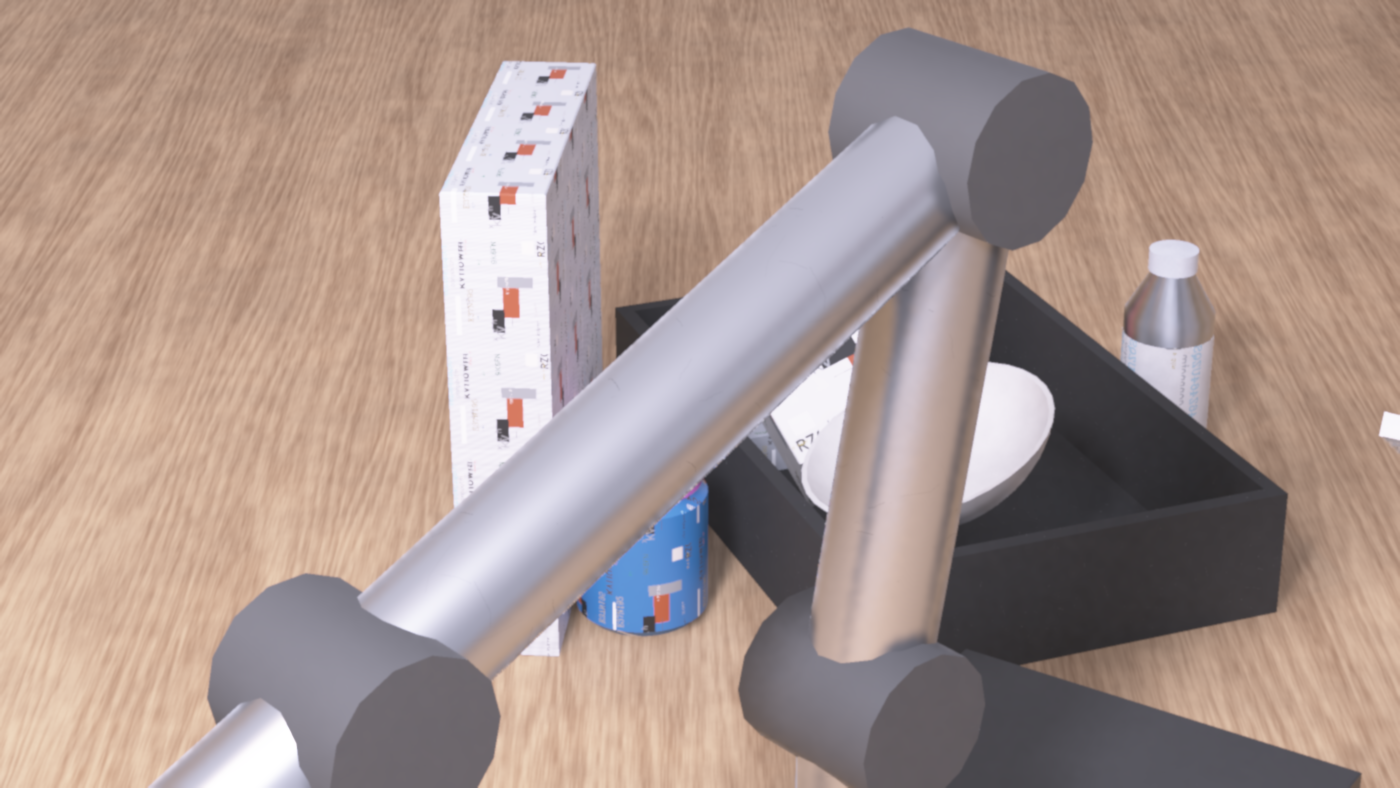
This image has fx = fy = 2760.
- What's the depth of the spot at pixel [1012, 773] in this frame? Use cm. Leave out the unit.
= 132
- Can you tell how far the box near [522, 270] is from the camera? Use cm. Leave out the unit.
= 141
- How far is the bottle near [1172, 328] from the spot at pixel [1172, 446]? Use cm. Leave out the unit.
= 10
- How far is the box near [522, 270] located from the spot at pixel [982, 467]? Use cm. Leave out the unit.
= 31
